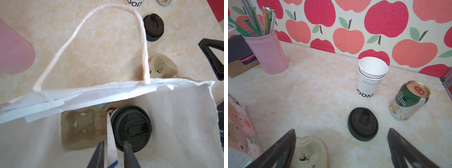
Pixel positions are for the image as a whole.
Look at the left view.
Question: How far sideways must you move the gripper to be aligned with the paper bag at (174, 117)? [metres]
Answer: I'd say 0.088 m to the right.

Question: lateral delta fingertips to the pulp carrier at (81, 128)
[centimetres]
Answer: Probably 10.0 cm to the left.

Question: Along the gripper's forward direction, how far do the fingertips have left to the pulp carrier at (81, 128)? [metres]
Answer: Around 0.171 m forward.

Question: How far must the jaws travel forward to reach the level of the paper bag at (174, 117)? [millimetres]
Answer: 49 mm more.

